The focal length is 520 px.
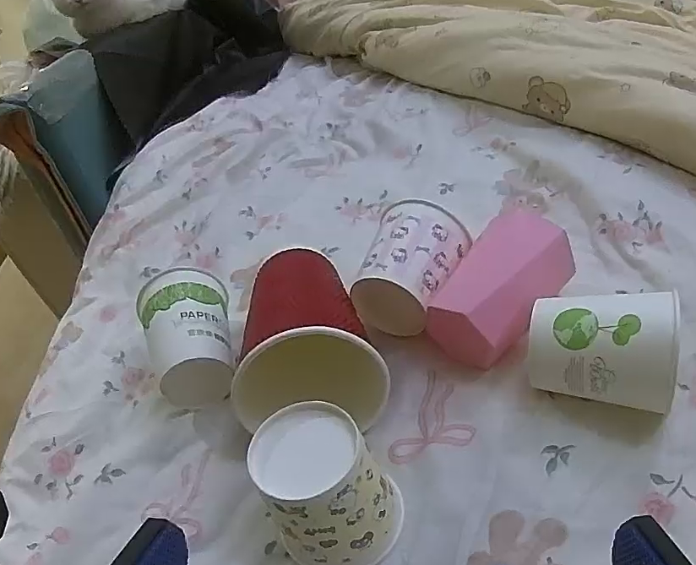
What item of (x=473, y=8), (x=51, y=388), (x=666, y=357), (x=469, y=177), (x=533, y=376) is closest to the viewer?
(x=666, y=357)

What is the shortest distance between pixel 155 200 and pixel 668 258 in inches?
20.69

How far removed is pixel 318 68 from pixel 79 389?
66.6cm

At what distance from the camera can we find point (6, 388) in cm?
127.1

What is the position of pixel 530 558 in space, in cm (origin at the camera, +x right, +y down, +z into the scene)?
(8.6, 12.9, 21.0)

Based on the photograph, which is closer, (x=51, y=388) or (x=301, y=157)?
(x=51, y=388)

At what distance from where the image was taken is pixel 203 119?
0.738 meters

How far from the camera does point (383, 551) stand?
234 mm

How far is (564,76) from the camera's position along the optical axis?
1.529 feet

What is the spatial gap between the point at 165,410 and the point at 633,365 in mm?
303

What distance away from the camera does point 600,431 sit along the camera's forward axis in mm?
251

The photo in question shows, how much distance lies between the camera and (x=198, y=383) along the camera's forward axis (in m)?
0.328

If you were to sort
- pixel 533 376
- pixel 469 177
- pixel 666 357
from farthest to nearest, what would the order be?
pixel 469 177, pixel 533 376, pixel 666 357

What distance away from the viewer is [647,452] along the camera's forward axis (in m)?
0.233

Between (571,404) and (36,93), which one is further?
(36,93)

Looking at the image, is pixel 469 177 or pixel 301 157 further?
pixel 301 157

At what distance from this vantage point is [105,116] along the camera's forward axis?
65.5 centimetres

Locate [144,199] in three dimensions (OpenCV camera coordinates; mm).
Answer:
(-242, -105, 586)

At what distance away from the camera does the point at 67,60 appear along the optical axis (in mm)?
602

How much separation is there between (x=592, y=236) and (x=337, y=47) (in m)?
0.628

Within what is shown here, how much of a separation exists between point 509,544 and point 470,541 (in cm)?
2.0

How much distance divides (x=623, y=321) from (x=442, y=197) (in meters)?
0.254

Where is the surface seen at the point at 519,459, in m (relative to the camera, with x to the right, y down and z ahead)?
(0.091, 0.093, 0.254)
